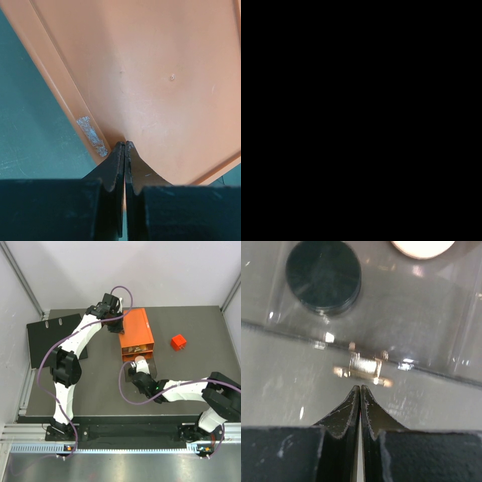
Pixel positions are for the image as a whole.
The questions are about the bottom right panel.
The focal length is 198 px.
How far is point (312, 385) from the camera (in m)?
0.16
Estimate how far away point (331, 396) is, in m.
0.16
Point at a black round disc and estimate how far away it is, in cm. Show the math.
Location: (323, 275)
Opposite edges: (286, 277), (360, 277)
Size in pixels = 360 - 286 = 74 px
Actual size: about 4.3 cm
Depth = focal length * actual size / size in pixels = 198 * 4.3 / 74 = 11.5 cm
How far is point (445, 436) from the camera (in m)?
0.03
